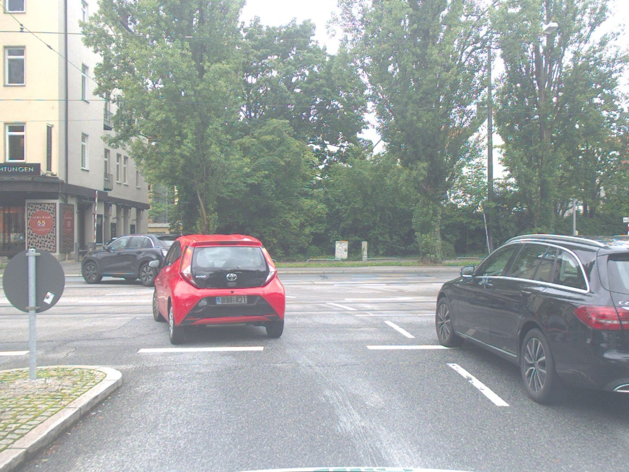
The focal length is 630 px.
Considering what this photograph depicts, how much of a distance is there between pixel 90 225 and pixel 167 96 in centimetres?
1748

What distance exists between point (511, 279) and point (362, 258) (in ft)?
99.6

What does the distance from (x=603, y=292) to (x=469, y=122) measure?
2615 cm

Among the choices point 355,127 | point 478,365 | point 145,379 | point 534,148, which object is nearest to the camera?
point 145,379

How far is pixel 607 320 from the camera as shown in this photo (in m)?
4.65

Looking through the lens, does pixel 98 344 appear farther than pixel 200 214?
No

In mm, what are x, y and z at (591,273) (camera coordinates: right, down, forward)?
(2338, 306, 5313)

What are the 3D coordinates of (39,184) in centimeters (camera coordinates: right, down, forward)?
(-1591, -282, 3707)

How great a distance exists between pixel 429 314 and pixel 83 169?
35225mm

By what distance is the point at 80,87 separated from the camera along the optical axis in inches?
1616

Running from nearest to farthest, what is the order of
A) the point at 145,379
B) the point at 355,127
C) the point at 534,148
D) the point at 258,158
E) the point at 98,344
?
1. the point at 145,379
2. the point at 98,344
3. the point at 534,148
4. the point at 258,158
5. the point at 355,127

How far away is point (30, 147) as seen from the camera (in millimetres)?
37952

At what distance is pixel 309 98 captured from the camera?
46.2m

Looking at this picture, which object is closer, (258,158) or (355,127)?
(258,158)

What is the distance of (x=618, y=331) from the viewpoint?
15.1 ft

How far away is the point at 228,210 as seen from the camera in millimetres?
37484

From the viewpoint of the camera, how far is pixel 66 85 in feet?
127

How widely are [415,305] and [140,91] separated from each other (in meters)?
25.9

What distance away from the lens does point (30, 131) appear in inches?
1498

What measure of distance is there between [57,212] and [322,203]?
15755mm

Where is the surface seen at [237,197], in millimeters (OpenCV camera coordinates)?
(-4344, -2076, 35873)

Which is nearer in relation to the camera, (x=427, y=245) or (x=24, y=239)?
(x=427, y=245)

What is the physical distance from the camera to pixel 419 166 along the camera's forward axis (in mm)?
29274
